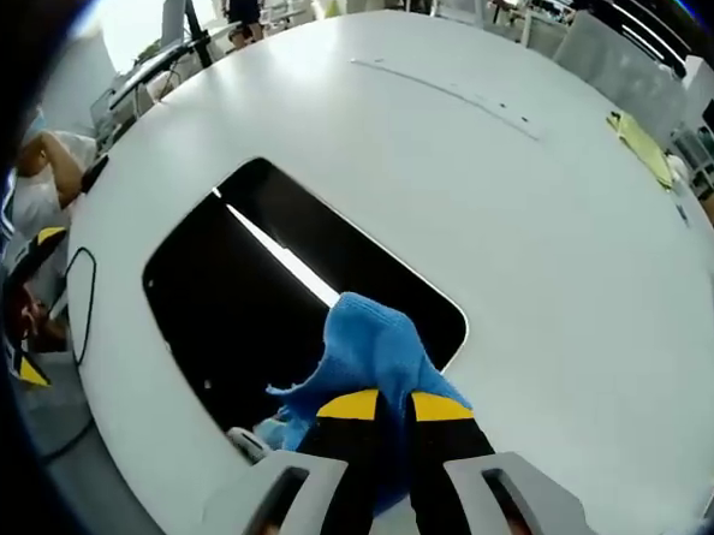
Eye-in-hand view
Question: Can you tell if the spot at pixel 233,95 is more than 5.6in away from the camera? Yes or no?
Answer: yes

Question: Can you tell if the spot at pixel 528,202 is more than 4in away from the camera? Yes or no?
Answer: yes

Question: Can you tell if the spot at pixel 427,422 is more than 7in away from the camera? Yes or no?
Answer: no

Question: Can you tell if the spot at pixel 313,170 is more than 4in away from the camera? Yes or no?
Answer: yes

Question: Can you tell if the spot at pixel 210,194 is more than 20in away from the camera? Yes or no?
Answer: no

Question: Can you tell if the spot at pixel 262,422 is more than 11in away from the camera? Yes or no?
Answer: no

